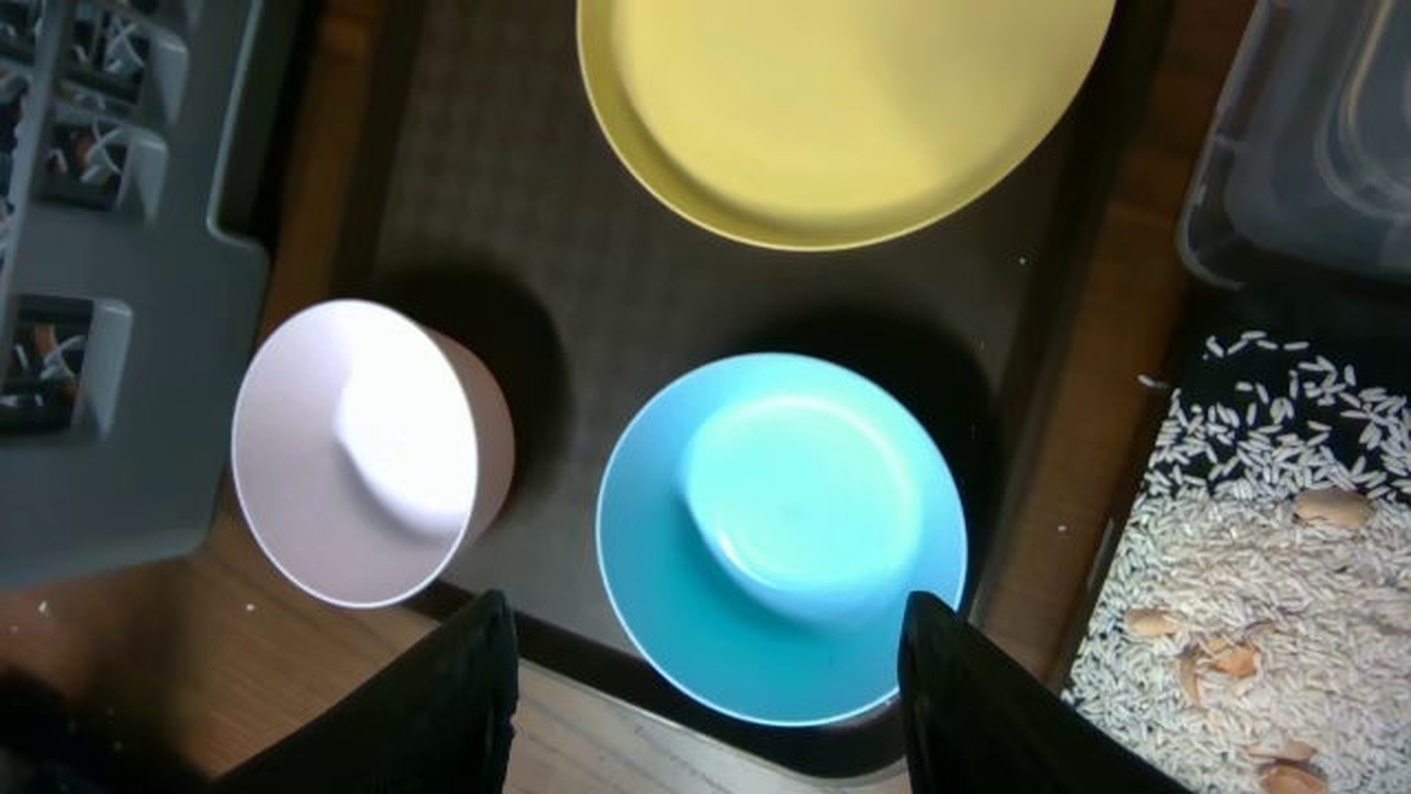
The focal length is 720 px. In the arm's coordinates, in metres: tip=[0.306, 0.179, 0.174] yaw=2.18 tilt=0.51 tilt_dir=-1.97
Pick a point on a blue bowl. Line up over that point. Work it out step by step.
Blue bowl: pixel (781, 530)
Spot straight below the gripper: (836, 491)
Offset right in the image ≈ -0.020 m
Offset up in the image ≈ -0.015 m
Image right, in the arm's axes = (cos(yaw), sin(yaw)) = (cos(2.18), sin(2.18)) = (-0.572, 0.820)
Image up, in the arm's axes = (-sin(yaw), cos(yaw)) = (-0.820, -0.572)
Move = offset right × image right + offset up × image up = -0.020 × (-0.572, 0.820) + (-0.015) × (-0.820, -0.572) = (0.024, -0.008) m
New position = tip + move = (0.306, 0.179) + (0.024, -0.008) = (0.330, 0.171) m
Distance to move = √(0.024² + (-0.008)²) = 0.025 m
Lined up already (within 0.02 m)? 0.025 ≥ 0.02, so no
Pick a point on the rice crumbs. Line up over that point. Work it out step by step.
Rice crumbs: pixel (1246, 530)
Spot straight below the gripper: (836, 491)
Offset right in the image ≈ 0.129 m
Offset up in the image ≈ -0.007 m
Image right, in the arm's axes = (cos(yaw), sin(yaw)) = (cos(2.18), sin(2.18)) = (-0.572, 0.820)
Image up, in the arm's axes = (-sin(yaw), cos(yaw)) = (-0.820, -0.572)
Move = offset right × image right + offset up × image up = 0.129 × (-0.572, 0.820) + (-0.007) × (-0.820, -0.572) = (-0.068, 0.110) m
New position = tip + move = (0.306, 0.179) + (-0.068, 0.110) = (0.238, 0.289) m
Distance to move = √((-0.068)² + 0.110²) = 0.129 m
Lined up already (within 0.02 m)? 0.129 ≥ 0.02, so no
